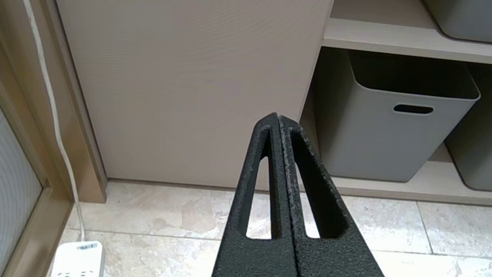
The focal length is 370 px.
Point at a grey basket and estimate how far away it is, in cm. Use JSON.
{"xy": [394, 101], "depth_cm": 70.2}
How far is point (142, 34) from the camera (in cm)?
58.2
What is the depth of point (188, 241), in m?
0.815
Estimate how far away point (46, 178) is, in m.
0.720
